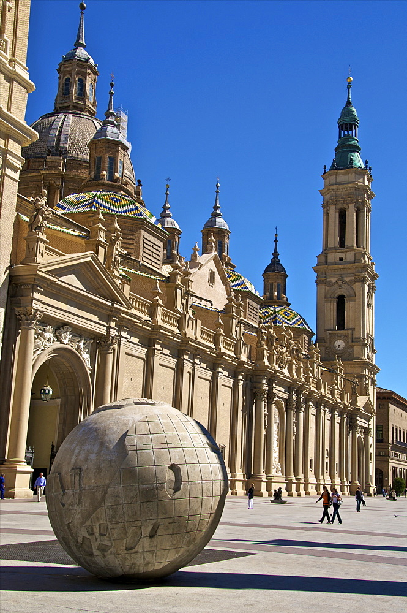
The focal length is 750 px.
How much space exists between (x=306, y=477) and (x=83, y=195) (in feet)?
95.6

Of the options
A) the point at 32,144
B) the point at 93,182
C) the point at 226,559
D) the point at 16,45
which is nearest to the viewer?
the point at 226,559

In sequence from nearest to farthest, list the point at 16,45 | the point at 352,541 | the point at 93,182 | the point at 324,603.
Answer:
the point at 324,603 → the point at 352,541 → the point at 16,45 → the point at 93,182

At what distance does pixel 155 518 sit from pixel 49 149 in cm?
4999

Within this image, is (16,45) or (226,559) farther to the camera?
(16,45)

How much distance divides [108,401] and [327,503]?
35.9 feet

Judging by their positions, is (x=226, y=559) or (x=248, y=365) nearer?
(x=226, y=559)

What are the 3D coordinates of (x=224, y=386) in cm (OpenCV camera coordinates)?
(129, 480, 4512)

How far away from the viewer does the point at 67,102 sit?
2362 inches

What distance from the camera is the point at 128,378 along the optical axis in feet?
112

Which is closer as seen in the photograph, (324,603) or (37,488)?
(324,603)

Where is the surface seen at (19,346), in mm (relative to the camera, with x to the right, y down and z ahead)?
(-6541, 1423, 26641)

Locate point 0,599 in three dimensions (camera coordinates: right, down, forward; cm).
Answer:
(-217, 314, 805)

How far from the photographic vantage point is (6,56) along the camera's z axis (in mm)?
26516

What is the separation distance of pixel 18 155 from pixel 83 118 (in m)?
32.6

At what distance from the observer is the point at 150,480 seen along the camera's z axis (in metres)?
8.89

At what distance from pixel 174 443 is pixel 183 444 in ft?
0.51

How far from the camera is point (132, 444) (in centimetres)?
912

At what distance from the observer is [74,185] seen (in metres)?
54.6

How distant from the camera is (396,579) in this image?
10914 mm

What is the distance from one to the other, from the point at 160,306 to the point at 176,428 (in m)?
27.4

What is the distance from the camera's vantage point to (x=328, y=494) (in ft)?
84.9

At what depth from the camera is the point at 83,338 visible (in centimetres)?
3092
